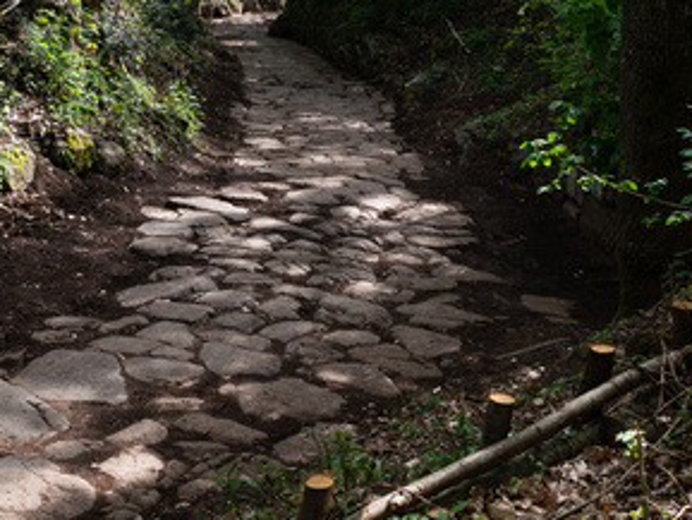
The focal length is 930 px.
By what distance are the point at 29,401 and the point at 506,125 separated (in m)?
6.49

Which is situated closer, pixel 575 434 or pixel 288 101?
pixel 575 434

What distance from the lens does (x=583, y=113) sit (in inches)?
283

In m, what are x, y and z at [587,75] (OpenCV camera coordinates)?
(1.77, -1.36, 6.96)

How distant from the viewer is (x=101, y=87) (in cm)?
883

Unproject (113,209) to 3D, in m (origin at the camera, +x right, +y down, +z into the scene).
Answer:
(-1.88, -0.41, 7.39)

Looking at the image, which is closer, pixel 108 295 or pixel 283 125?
pixel 108 295

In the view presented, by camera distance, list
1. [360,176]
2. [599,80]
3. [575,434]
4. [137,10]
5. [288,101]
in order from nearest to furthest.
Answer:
1. [575,434]
2. [599,80]
3. [360,176]
4. [137,10]
5. [288,101]

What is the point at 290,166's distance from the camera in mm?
9633

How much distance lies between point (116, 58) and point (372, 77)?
5.91 meters

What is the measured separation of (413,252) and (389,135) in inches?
187

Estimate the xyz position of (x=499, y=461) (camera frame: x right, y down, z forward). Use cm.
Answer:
(54, 72, 338)

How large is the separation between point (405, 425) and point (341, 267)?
2.41m

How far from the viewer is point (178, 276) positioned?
20.2 feet

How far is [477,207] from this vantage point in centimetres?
832

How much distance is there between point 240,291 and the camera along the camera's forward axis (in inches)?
234

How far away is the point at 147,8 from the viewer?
1214 centimetres

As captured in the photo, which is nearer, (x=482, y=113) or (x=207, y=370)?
(x=207, y=370)

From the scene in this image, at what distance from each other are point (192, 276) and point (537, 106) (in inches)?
182

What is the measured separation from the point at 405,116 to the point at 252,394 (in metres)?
8.05

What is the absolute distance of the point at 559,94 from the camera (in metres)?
8.77

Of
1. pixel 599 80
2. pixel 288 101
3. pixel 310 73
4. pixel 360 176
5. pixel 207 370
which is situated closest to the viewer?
pixel 207 370

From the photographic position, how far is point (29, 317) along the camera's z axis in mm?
5300
